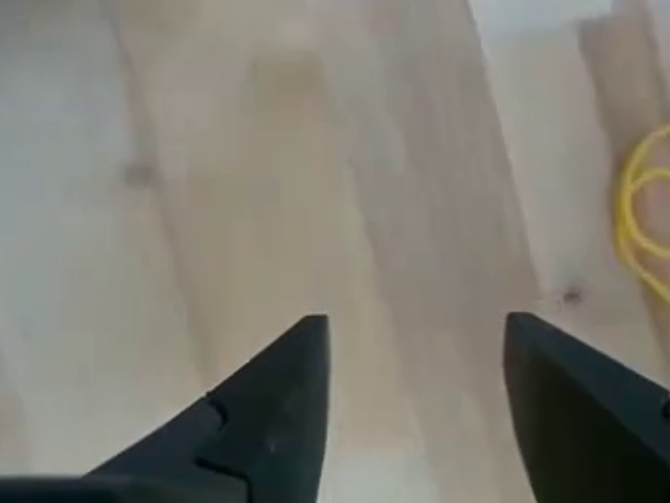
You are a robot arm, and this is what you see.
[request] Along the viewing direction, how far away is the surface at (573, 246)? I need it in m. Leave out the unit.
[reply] 0.20
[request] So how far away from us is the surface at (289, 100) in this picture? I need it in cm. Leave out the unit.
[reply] 18
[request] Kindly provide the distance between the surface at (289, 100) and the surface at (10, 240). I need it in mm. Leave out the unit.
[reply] 82
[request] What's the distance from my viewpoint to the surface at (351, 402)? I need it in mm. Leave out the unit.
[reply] 191
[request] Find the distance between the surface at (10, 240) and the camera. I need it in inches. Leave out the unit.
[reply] 7
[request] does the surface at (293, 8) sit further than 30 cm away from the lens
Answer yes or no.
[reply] no
